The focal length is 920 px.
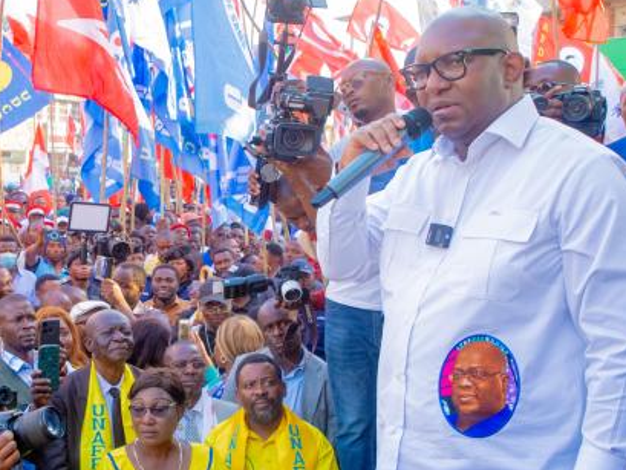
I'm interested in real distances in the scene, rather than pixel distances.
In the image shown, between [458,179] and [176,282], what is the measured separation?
16.4ft

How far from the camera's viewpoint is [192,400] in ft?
14.9

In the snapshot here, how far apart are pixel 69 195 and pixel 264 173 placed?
18419 millimetres

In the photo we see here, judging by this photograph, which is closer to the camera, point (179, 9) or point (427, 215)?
point (427, 215)

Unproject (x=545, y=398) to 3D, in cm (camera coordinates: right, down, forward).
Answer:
(49, 35, 206)

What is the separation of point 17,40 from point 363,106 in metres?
8.38

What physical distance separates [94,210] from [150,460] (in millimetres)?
4369

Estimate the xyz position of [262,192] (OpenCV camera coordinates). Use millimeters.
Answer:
(-168, -142, 3061)

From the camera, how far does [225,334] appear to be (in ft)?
16.6

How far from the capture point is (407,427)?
2.19 meters

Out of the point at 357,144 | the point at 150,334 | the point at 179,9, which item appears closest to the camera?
the point at 357,144

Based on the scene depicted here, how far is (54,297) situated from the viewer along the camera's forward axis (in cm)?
626

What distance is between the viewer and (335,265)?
267 centimetres

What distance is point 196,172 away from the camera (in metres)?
9.74

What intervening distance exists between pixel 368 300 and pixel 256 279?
1372mm

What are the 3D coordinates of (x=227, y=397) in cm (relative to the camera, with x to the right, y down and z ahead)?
(-43, 81, 460)

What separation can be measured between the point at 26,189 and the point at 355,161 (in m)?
14.1

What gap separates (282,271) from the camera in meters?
4.75

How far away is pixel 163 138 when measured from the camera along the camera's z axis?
999cm

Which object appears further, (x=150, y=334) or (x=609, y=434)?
(x=150, y=334)

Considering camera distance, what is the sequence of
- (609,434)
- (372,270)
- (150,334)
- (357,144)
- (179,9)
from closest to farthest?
(609,434)
(357,144)
(372,270)
(150,334)
(179,9)

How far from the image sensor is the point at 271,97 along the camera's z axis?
294 centimetres

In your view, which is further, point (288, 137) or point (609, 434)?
point (288, 137)
